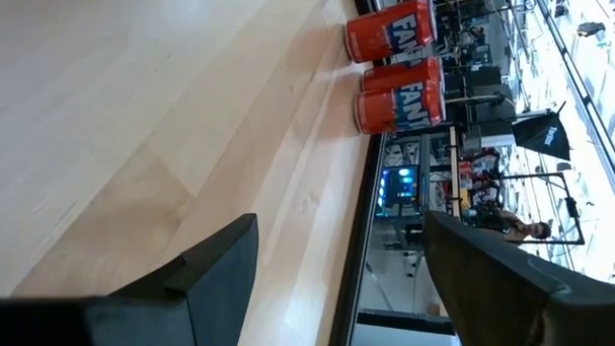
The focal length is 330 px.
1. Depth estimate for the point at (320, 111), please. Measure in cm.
40.4 cm
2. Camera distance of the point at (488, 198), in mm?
3238 mm
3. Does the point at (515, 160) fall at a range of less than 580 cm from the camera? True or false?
True
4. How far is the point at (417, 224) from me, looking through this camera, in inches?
126.0 in
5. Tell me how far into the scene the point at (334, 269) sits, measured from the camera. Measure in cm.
40.1 cm
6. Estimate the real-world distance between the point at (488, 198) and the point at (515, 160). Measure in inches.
24.6 in
